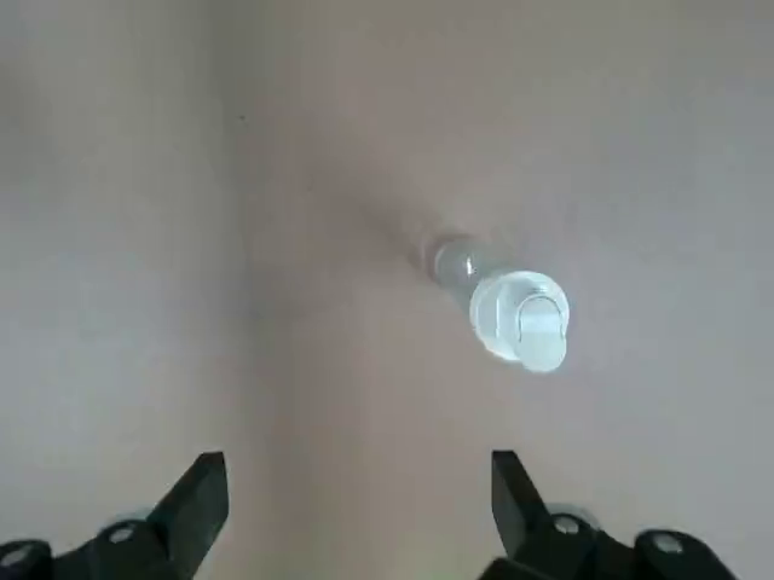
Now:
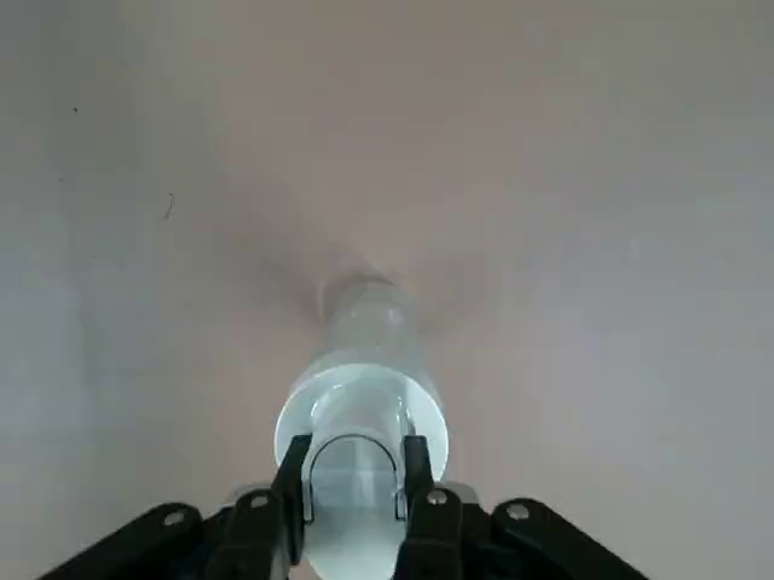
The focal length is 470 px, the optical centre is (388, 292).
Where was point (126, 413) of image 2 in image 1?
[272, 346]
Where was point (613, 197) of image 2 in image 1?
[636, 175]
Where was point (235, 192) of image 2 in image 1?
[358, 176]
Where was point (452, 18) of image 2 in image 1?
[520, 44]
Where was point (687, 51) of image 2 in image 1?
[691, 65]
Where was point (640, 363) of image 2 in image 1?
[655, 297]
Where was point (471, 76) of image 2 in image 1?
[533, 87]
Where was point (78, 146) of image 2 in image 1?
[240, 144]
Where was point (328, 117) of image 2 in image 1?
[428, 119]
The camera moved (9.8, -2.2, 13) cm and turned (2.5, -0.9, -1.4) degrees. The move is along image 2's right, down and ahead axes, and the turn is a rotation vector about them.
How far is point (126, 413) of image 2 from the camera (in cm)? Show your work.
Match in image 1: (272, 346)
Lens distortion: small
With the camera's turn undone = (272, 346) rotated by (-2.5, 0.9, 1.4) degrees = (278, 364)
Shift in x = 278 - 126 = 152 px
Pixels from centre = 278 - 388 = -110 px
Depth = (focal length × move right - pixels from centre × move ahead) / shift = (470 × 9.8 - (-110) × 13) / 152 = (4606 - (-1430)) / 152 = 6036 / 152 = 39.7 cm
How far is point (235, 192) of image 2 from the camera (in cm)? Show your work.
Match in image 1: (358, 176)
Lens distortion: small
With the camera's turn undone = (358, 176) rotated by (-2.5, 0.9, 1.4) degrees = (368, 197)
Shift in x = 368 - 235 = 133 px
Pixels from centre = 368 - 388 = -20 px
Depth = (focal length × move right - pixels from centre × move ahead) / shift = (470 × 9.8 - (-20) × 13) / 133 = (4606 - (-260)) / 133 = 4866 / 133 = 36.6 cm
